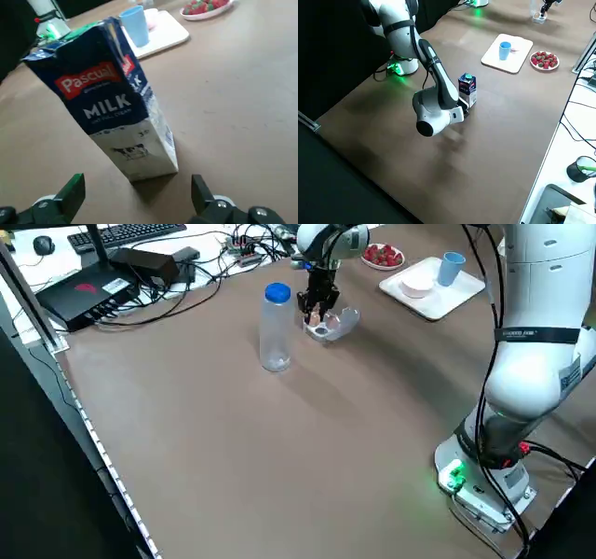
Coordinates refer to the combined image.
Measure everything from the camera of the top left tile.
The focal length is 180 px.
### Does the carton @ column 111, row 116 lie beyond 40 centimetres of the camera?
Nope

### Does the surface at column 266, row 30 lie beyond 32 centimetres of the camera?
Yep

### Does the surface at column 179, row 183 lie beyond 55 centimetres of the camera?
Nope

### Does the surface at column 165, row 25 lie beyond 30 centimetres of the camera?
Yep

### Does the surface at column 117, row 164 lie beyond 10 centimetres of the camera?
Yep

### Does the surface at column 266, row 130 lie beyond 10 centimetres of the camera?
Yep

